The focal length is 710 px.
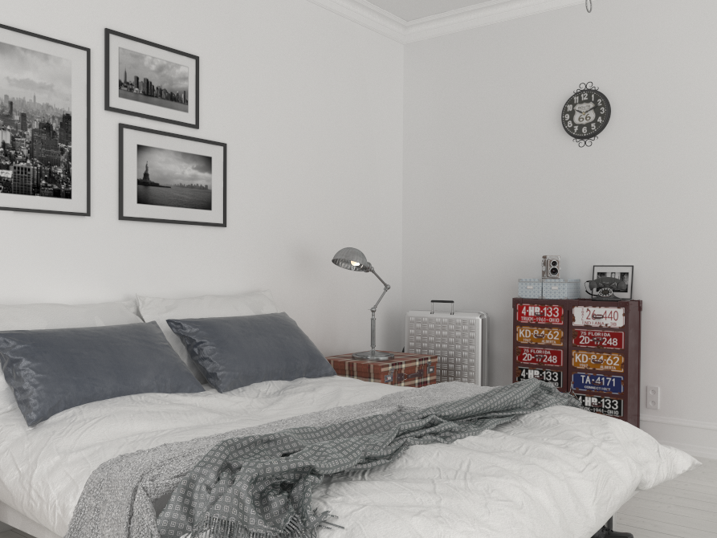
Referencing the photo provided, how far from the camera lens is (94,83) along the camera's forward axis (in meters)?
3.47

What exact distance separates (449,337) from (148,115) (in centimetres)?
256

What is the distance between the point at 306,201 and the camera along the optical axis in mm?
4724

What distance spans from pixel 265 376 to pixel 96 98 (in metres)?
1.59

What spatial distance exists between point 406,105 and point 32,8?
3.05m

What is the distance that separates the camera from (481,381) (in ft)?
16.3

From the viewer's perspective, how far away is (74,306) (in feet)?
10.3

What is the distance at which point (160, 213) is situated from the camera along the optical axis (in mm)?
3770

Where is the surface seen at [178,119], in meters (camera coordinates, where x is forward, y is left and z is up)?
(3.87, 0.98, 0.82)

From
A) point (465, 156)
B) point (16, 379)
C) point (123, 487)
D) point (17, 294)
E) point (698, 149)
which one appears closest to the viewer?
point (123, 487)

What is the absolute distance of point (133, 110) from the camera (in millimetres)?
3636

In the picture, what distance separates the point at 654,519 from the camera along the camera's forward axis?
3204mm

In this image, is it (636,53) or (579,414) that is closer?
(579,414)

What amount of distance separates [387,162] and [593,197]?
5.11 ft

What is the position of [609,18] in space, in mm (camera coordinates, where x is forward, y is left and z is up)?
(4697, -1623, 1621)

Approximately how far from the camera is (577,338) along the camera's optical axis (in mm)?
4512

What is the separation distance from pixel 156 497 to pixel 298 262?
2904 millimetres

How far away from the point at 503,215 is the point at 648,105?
3.85 ft

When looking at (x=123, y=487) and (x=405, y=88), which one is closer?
(x=123, y=487)

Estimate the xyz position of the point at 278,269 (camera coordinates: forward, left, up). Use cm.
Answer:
(451, 51, 0)

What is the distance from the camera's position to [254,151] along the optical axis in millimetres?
4336

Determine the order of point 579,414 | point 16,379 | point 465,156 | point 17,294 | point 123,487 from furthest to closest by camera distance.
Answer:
point 465,156 > point 17,294 > point 579,414 > point 16,379 > point 123,487
